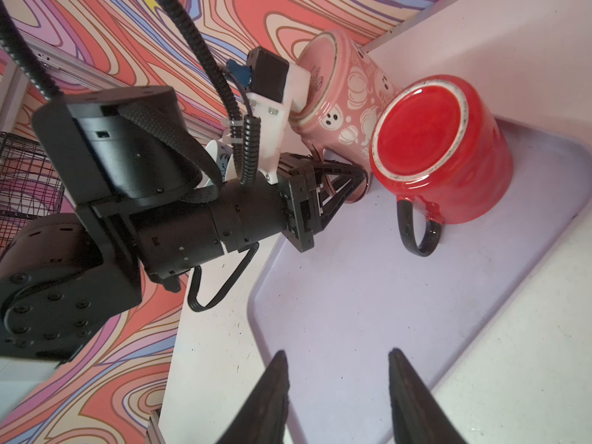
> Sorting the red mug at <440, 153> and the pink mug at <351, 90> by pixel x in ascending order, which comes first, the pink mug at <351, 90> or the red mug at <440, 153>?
the pink mug
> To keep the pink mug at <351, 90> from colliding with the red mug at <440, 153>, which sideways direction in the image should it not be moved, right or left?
right
